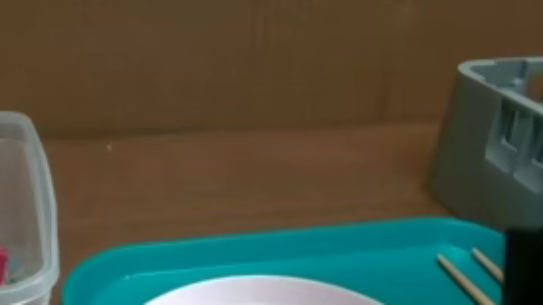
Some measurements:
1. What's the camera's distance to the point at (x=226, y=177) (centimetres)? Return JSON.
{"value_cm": 54.6}
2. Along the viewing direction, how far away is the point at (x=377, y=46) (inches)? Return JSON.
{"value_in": 25.5}
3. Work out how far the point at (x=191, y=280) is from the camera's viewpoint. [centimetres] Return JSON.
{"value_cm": 40.1}
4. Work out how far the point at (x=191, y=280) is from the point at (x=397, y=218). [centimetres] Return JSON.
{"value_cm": 15.4}
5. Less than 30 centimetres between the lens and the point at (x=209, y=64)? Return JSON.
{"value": false}
